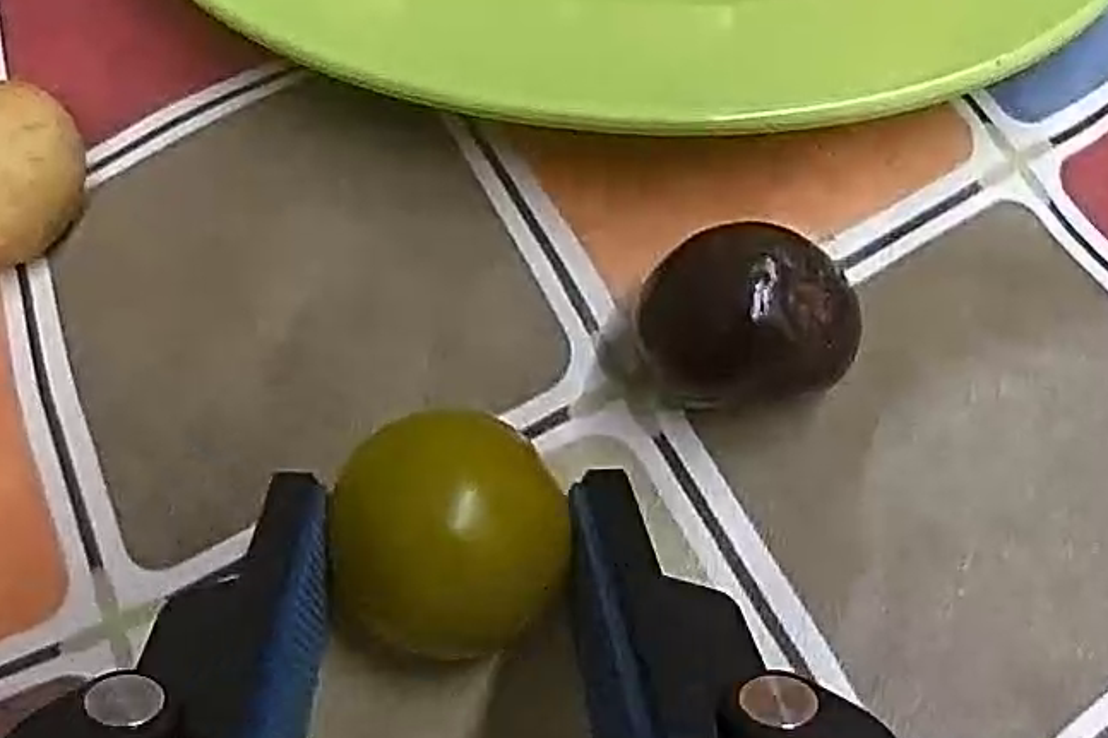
Suppose the tan round fruit located at (0, 173) and the dark wrinkled fruit located at (750, 315) swapped positions. From the camera's view, which side of the dark wrinkled fruit located at (750, 315) would the tan round fruit located at (0, 173) sit on, left or right? Answer: Right.
If the image is revealed gradually from the bottom up, which of the dark wrinkled fruit located at (750, 315) or the tan round fruit located at (0, 173) appears first? Answer: The dark wrinkled fruit.
Which direction should the tan round fruit located at (0, 173) be nudged, left or right, to bring it sideways toward the dark wrinkled fruit located at (750, 315) in the picture? Answer: Right.
